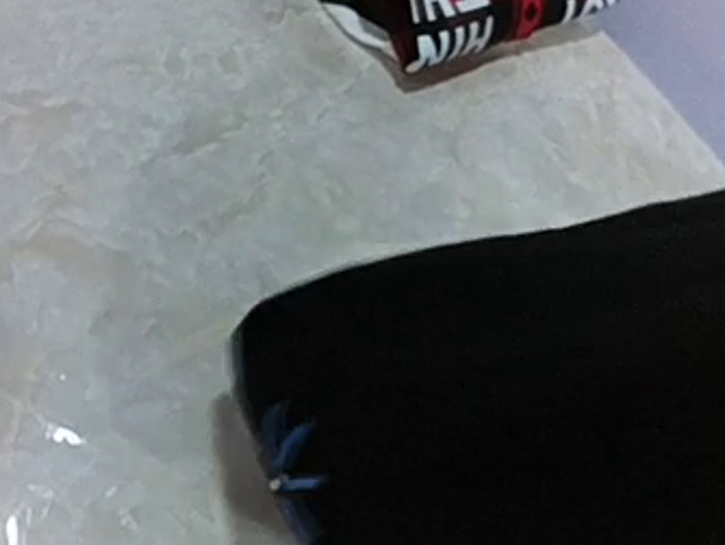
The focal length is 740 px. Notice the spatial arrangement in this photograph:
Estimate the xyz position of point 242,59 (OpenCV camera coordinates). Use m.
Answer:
(-0.079, -0.139, 0.465)

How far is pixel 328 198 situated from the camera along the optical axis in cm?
43.8

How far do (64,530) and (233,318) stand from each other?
0.455 ft

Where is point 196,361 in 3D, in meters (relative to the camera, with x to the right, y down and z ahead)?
(-0.082, 0.044, 0.358)

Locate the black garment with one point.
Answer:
(700, 389)

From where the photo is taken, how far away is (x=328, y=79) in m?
0.488

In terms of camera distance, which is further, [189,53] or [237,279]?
[189,53]

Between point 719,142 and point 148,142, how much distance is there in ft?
1.795

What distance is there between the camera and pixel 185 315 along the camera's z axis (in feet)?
1.203

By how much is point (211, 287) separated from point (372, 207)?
4.68 inches

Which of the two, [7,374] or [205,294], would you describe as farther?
[205,294]

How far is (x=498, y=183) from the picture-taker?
0.504m

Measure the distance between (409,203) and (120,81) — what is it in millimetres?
194

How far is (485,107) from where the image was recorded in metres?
0.538

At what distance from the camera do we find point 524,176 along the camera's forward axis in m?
0.517

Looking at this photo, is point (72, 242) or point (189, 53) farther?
point (189, 53)

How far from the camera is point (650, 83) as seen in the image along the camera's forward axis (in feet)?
2.168

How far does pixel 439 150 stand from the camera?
49.6 cm
